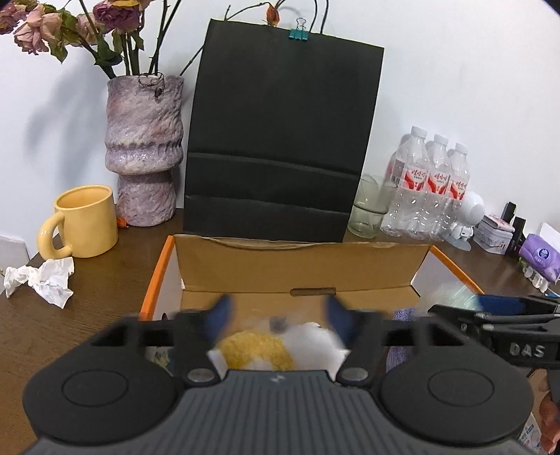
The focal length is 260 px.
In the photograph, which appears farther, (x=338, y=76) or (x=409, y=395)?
(x=338, y=76)

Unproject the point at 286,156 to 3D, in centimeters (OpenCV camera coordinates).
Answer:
(1.0, -10.8, 35.3)

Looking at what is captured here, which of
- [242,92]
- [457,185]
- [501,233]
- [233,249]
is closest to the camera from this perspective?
[233,249]

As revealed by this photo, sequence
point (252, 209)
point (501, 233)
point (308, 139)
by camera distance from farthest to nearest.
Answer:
point (501, 233) > point (252, 209) > point (308, 139)

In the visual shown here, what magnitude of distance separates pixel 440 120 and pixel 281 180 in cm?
38.2

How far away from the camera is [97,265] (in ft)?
0.93

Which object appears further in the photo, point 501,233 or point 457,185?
point 501,233

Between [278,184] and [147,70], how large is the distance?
326 millimetres

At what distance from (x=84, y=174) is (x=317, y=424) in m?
0.60

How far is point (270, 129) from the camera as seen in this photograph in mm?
335

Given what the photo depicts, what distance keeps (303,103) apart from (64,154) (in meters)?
0.51

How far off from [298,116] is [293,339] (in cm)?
28.1

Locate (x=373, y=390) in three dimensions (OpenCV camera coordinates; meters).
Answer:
(0.024, 0.039, 0.054)

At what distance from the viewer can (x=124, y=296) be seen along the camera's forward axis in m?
0.25

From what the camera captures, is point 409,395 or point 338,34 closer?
point 409,395

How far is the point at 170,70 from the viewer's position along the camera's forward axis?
36.4 centimetres

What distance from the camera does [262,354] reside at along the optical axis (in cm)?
15.4

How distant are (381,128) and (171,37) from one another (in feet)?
1.41

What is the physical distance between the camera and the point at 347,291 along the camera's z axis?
32.0cm

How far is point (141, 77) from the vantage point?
26.8 centimetres

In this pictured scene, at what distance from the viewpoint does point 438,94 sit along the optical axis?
41.1 centimetres

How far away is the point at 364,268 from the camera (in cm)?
30.7

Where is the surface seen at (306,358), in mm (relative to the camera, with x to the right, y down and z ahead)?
(19, 86, 168)
